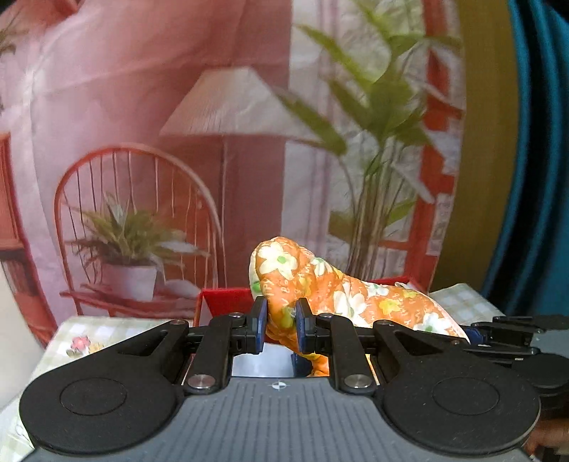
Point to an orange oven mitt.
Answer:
(320, 288)

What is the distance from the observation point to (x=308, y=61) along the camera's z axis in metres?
0.378

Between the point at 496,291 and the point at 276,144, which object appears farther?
the point at 496,291

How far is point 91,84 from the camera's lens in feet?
1.126

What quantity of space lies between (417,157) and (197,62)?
17.47 inches

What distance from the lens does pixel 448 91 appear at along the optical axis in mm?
401

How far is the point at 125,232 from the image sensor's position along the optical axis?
47.2 cm

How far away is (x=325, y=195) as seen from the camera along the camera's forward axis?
47.8 cm

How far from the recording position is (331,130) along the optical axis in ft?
1.414

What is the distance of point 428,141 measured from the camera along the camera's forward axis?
44.6 cm

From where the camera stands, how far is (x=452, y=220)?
1.730 ft

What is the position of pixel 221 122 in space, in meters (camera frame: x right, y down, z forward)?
(-0.098, -0.197, 0.411)

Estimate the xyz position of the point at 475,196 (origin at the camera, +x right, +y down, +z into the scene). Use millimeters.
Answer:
(472, -104, 511)

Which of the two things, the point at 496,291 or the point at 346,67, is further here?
the point at 496,291

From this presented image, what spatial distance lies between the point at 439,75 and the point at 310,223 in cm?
41.3

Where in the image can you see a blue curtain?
(537,142)

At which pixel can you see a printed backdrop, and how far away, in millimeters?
[213,142], 424 millimeters

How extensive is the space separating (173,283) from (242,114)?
1.173 ft

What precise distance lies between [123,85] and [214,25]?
0.630ft

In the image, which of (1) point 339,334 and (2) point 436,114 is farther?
(2) point 436,114
